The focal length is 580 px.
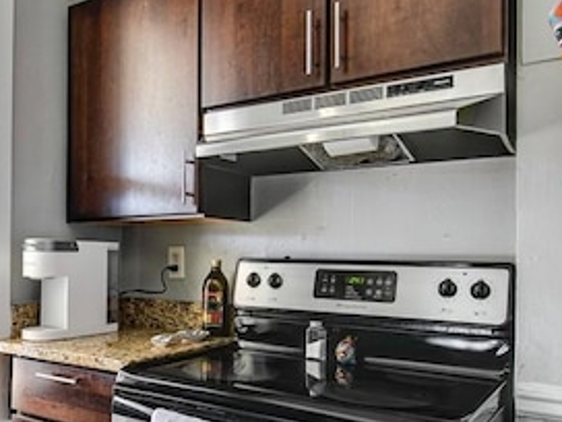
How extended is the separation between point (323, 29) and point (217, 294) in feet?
2.97

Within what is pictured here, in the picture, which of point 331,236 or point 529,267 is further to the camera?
point 331,236

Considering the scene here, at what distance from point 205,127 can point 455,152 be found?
71cm

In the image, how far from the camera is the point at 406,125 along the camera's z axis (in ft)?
4.94

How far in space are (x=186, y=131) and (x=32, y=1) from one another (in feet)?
2.56

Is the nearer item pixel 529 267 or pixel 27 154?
pixel 529 267

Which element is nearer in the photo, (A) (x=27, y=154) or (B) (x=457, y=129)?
(B) (x=457, y=129)

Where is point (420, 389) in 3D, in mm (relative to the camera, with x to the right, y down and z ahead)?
(313, 427, 1461)

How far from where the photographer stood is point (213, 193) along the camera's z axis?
190 cm

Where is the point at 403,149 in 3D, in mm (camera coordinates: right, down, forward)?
(318, -164, 1756)

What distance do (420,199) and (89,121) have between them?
1.15 m

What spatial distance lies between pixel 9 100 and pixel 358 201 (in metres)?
1.20

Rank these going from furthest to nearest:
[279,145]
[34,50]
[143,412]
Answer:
[34,50] → [279,145] → [143,412]

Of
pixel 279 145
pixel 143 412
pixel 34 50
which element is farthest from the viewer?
pixel 34 50

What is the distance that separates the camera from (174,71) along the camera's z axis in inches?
74.5

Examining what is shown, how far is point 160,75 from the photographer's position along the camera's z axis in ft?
6.29

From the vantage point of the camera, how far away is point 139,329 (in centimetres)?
214

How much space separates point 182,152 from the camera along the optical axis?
1.86 meters

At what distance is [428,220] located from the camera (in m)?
1.87

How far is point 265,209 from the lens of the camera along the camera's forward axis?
6.87ft

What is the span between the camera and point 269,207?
209 cm

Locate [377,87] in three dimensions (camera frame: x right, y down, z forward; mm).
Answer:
(221, -305, 1585)

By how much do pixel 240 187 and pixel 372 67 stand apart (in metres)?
0.65
